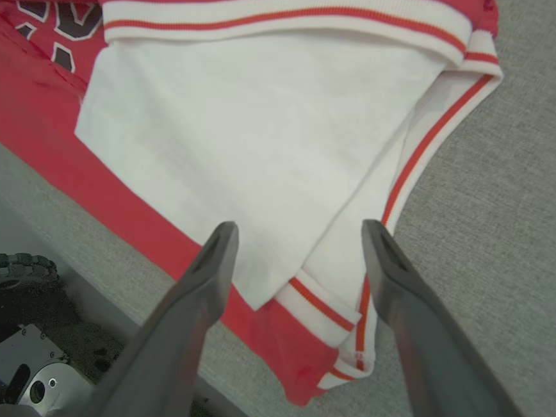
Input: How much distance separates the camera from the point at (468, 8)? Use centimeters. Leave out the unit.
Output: 10.8
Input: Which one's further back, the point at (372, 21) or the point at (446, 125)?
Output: point at (446, 125)
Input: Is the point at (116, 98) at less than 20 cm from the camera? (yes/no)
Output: Yes.
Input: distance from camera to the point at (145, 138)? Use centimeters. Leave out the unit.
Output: 14.7
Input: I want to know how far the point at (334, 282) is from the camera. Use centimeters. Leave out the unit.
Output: 12.7
